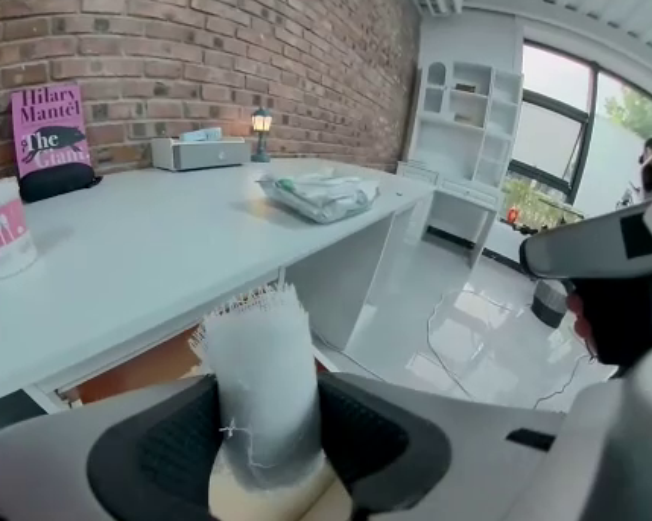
1. In three-dimensional space, how far apart are the surface at x=430, y=236 and the small white ribbed cylinder at x=260, y=380?
Between the surface at x=430, y=236 and the small white ribbed cylinder at x=260, y=380, the distance is 3131 mm.
2. Depth to the small white ribbed cylinder at x=260, y=380, please.
In camera coordinates, the small white ribbed cylinder at x=260, y=380 has a depth of 71 mm.
3. The surface at x=145, y=157 vs the surface at x=281, y=345, which is nearer the lens?
The nearer to the camera, of the surface at x=145, y=157 and the surface at x=281, y=345, is the surface at x=281, y=345.
4. closer to camera: the surface at x=415, y=312 or the surface at x=395, y=286?
In the comparison between the surface at x=415, y=312 and the surface at x=395, y=286, the closer to the camera is the surface at x=415, y=312.
5. please estimate depth for the surface at x=397, y=345
The surface at x=397, y=345 lies at roughly 1154 mm from the camera.
6. What depth does the camera see the surface at x=108, y=187 at?
In this image, the depth of the surface at x=108, y=187 is roughly 305 mm.
7. If I'm looking through this camera, how far away is the surface at x=430, y=236?
Looking through the camera, the surface at x=430, y=236 is about 2882 mm away.
